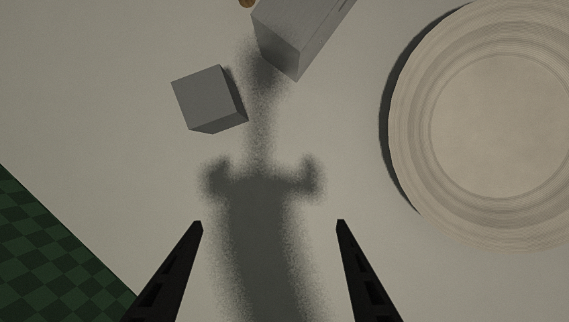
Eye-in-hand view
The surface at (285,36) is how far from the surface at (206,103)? 84 millimetres
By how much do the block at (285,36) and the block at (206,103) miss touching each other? 42 millimetres
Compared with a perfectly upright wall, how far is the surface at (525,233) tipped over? 68°
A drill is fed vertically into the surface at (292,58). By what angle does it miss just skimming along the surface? 0°
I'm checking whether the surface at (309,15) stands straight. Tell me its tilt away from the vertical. 90°
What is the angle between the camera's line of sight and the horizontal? 87°
